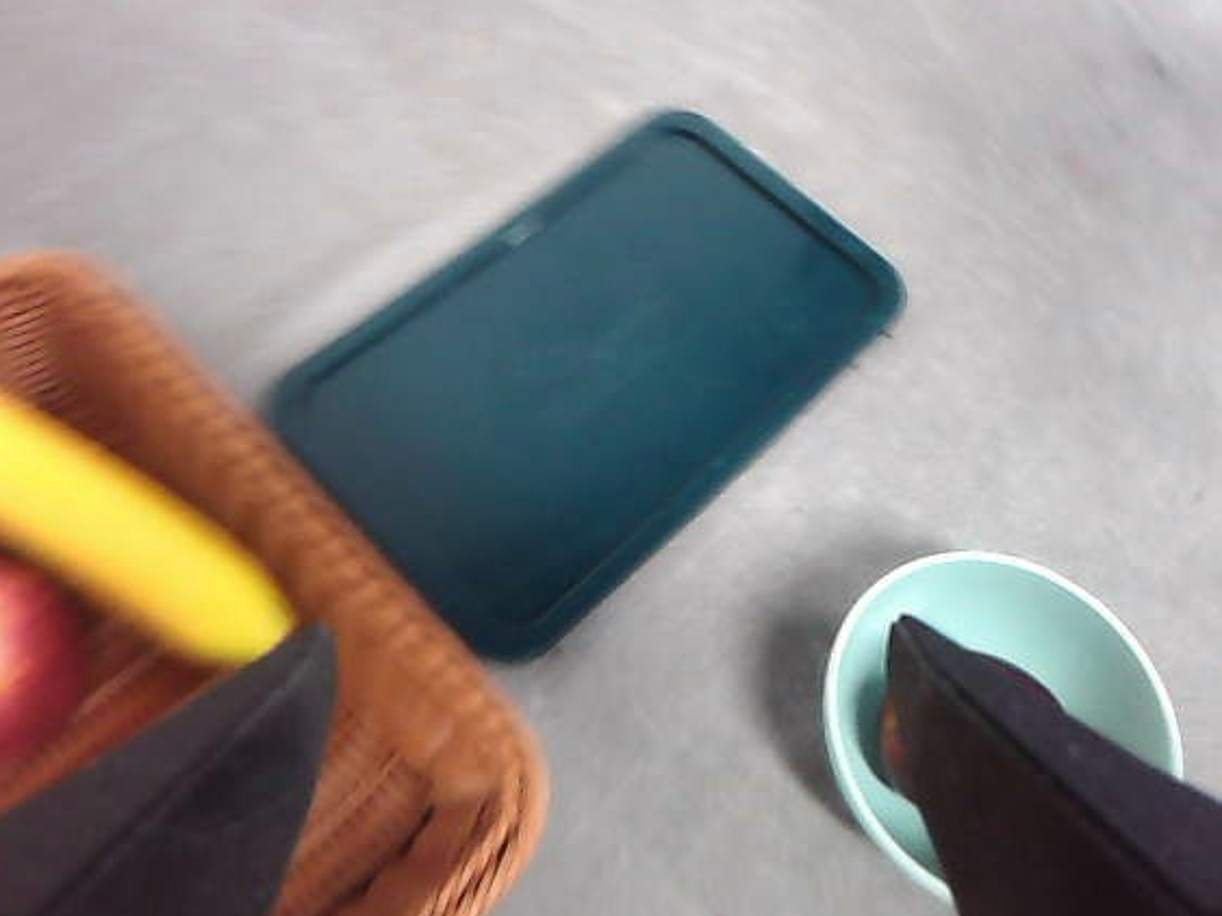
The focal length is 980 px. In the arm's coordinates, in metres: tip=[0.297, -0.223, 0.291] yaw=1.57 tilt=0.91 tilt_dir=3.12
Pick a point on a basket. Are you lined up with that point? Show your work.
Basket: pixel (428, 760)
Spot straight below the gripper: (594, 889)
Gap right in the picture ≈ -0.058 m
Gap up in the picture ≈ 0.036 m
Picture right, in the arm's axes = (cos(yaw), sin(yaw)) = (cos(1.57), sin(1.57)) = (0.001, 1.000)
Picture up, in the arm's axes = (-sin(yaw), cos(yaw)) = (-1.000, 0.001)
Move = gap right × picture right + gap up × picture up = -0.058 × (0.001, 1.000) + 0.036 × (-1.000, 0.001) = (-0.036, -0.058) m
New position = tip + move = (0.297, -0.223) + (-0.036, -0.058) = (0.261, -0.281) m
Distance to move = √((-0.036)² + (-0.058)²) = 0.068 m
Lined up (within 0.02 m)? 0.068 ≥ 0.02, so no
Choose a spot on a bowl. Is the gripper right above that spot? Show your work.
Bowl: pixel (1055, 639)
Spot straight below the gripper: (594, 889)
Gap right in the picture ≈ 0.171 m
Gap up in the picture ≈ 0.082 m
Picture right, in the arm's axes = (cos(yaw), sin(yaw)) = (cos(1.57), sin(1.57)) = (0.001, 1.000)
Picture up, in the arm's axes = (-sin(yaw), cos(yaw)) = (-1.000, 0.001)
Move = gap right × picture right + gap up × picture up = 0.171 × (0.001, 1.000) + 0.082 × (-1.000, 0.001) = (-0.082, 0.171) m
New position = tip + move = (0.297, -0.223) + (-0.082, 0.171) = (0.215, -0.052) m
Distance to move = √((-0.082)² + 0.171²) = 0.190 m
Lined up (within 0.02 m)? 0.190 ≥ 0.02, so no
